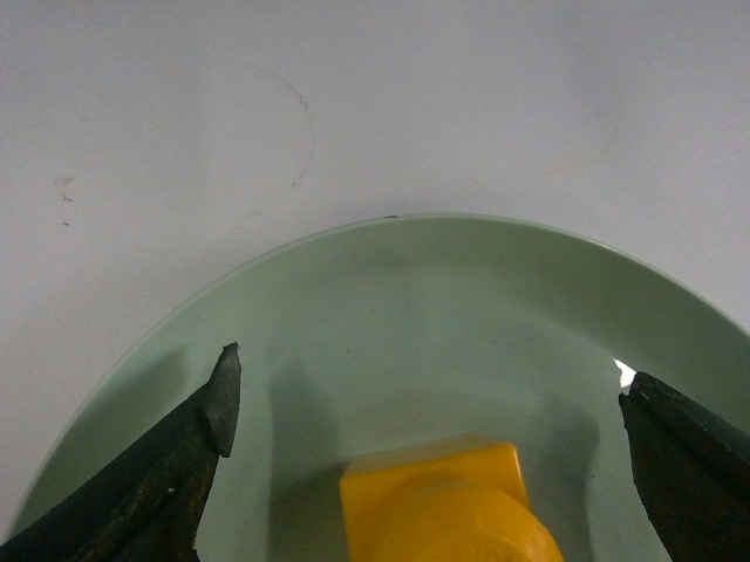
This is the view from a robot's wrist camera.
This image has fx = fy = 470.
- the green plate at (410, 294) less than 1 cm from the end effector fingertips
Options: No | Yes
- No
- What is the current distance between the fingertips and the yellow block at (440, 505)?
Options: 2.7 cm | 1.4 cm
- 2.7 cm
